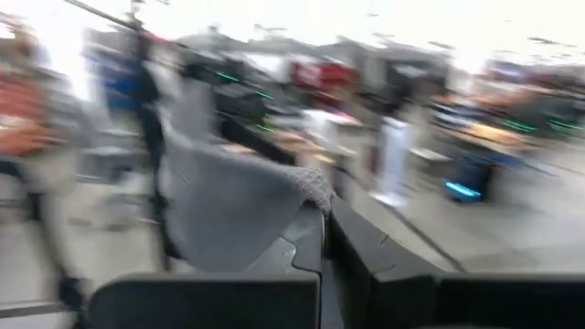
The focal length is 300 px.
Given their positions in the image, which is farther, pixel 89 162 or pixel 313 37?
pixel 313 37

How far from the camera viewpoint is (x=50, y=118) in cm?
346.2

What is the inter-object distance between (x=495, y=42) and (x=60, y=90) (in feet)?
19.04

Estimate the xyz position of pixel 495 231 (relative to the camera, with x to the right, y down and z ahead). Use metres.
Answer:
(2.030, 0.669, 2.915)

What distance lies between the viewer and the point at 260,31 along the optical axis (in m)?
4.35

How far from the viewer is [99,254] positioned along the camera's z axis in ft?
7.64

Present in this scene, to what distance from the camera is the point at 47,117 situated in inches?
136.19

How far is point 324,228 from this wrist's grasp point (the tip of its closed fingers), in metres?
0.03

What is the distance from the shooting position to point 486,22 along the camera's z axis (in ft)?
13.93

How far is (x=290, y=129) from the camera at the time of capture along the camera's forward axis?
112.73 inches

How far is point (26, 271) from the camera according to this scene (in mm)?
2147

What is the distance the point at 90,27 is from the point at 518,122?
16.459ft

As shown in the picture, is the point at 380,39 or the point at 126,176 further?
the point at 380,39

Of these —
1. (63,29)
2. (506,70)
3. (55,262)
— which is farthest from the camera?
(506,70)

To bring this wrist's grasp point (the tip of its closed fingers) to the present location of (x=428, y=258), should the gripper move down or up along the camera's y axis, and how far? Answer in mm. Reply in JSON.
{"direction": "down", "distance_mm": 782}

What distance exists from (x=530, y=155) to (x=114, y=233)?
4.39 metres

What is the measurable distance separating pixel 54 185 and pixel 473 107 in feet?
17.56

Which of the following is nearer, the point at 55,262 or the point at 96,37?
the point at 55,262

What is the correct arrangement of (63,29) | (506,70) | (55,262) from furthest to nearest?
(506,70)
(63,29)
(55,262)

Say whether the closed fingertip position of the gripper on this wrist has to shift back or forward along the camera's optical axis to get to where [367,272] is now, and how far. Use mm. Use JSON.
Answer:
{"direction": "back", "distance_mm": 50}

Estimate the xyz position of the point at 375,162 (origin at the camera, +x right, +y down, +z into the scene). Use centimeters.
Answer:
(120.2, -3.0, 425.0)

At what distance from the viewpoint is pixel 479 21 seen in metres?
4.26

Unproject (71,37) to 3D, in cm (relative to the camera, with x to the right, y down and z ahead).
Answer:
(-245.8, -141.5, 328.6)

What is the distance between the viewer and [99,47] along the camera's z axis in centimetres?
333.3

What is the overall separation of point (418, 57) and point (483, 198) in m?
2.40

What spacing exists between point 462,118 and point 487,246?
182.6 centimetres

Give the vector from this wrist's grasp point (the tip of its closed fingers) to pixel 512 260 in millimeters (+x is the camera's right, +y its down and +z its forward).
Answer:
(1859, 791, 2372)
